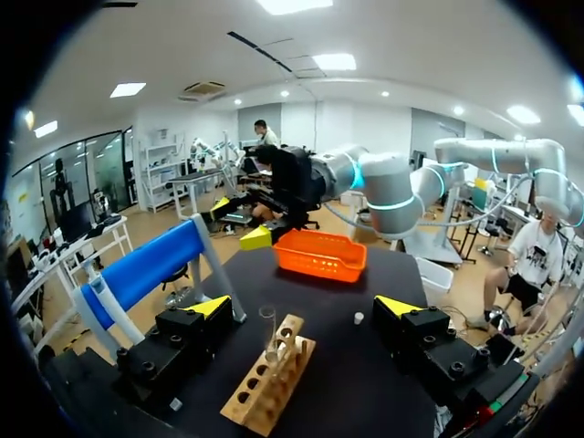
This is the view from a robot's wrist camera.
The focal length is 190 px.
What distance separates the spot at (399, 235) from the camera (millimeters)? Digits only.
354
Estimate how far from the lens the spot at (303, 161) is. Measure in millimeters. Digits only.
275
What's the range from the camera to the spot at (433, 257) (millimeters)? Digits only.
1822
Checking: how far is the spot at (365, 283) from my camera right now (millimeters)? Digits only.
571
